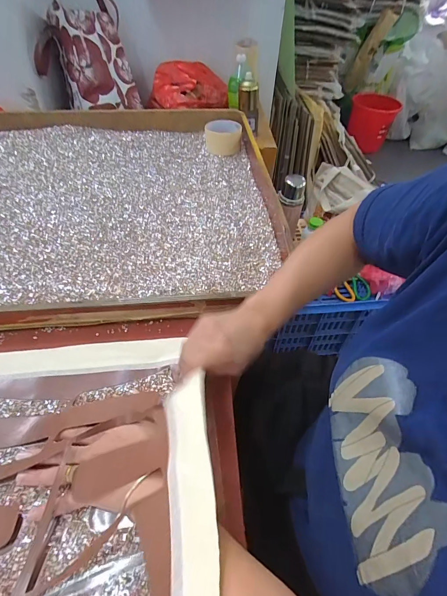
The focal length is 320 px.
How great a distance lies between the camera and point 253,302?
40.3 centimetres

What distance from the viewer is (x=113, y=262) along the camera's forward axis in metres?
0.549

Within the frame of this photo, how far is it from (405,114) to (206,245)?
8.190 feet

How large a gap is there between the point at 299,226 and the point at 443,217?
2.881 ft

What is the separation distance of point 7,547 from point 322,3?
80.31 inches

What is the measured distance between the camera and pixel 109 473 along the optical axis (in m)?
0.316

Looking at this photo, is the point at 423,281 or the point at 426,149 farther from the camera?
the point at 426,149

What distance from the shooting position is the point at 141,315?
470 mm

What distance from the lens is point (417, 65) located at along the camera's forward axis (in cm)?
200.2

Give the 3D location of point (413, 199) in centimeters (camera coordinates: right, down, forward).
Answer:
(17.5, -9.1, 29.1)

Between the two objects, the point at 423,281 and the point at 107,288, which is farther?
the point at 107,288

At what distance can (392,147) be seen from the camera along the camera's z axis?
230.3 cm

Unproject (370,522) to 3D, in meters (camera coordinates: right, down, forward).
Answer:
(0.101, 0.154, 0.217)

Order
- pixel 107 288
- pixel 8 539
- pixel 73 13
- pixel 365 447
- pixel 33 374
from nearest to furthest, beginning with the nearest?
pixel 365 447
pixel 8 539
pixel 33 374
pixel 107 288
pixel 73 13

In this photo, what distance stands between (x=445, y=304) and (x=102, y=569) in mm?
376

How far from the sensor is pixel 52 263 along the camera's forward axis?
21.21 inches

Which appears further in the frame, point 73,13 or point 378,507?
point 73,13

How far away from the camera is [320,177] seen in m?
0.992

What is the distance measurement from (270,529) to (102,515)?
0.189 metres

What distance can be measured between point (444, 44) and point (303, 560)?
286.8 centimetres

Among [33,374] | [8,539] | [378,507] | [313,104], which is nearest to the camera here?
[378,507]

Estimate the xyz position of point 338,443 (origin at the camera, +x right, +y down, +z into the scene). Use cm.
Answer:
(9.9, 12.5, 27.3)

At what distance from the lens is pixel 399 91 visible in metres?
2.069
